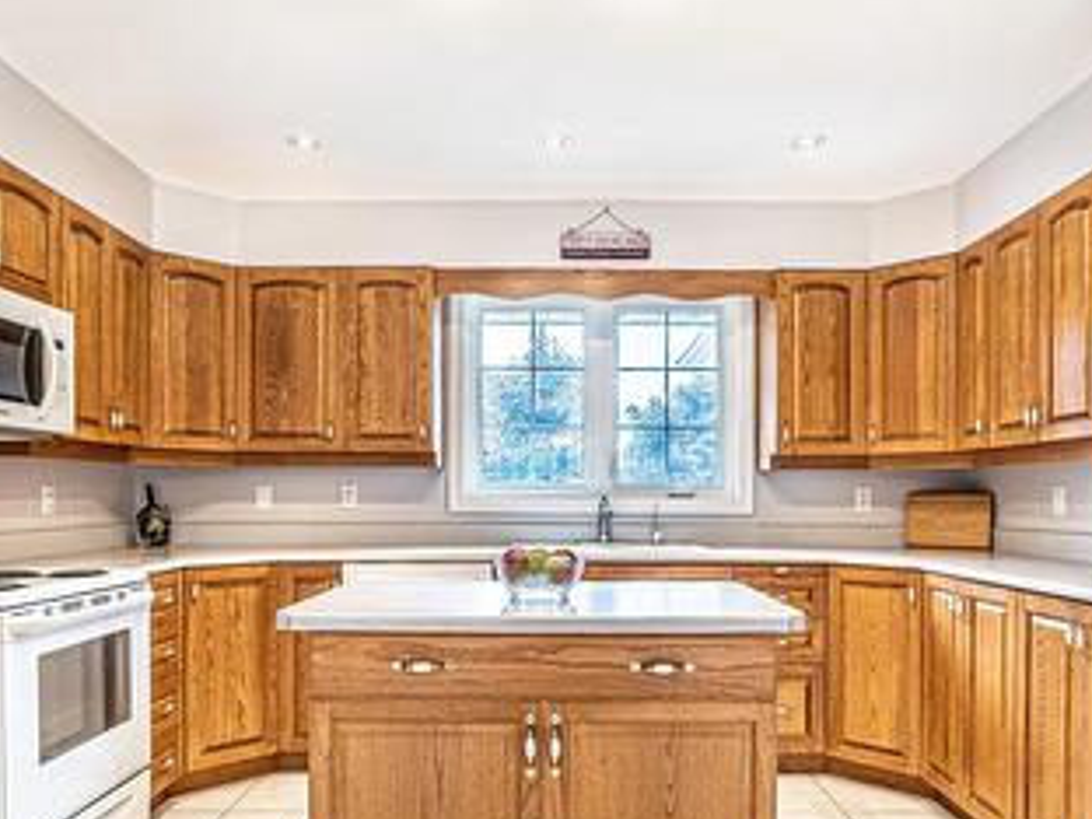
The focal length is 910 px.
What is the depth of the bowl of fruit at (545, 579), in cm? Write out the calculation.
Opposite edges: (495, 571), (583, 571)
Physical size ≈ 20.6 cm
Size in pixels = 583 − 495 = 88 px
Distance from the camera = focal length × physical size / size in pixels = 910 × 20.6 / 88 = 213.0 cm
